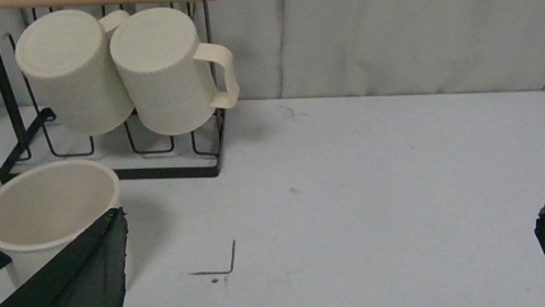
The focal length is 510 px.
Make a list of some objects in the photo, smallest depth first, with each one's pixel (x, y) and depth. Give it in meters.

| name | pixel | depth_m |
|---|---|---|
| white mug | [67, 62] | 0.414 |
| white mug | [160, 56] | 0.417 |

